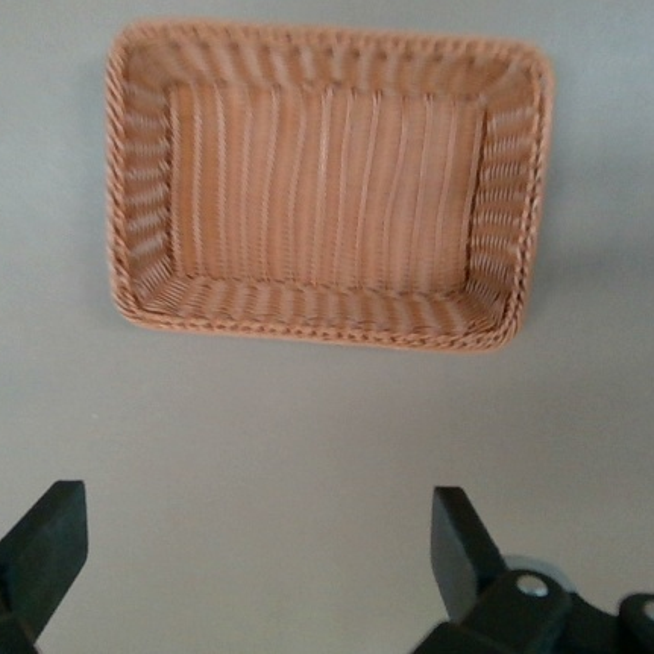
Is the brown basket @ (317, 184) less than 30cm away from the gripper tips or not? (Y/N)
N
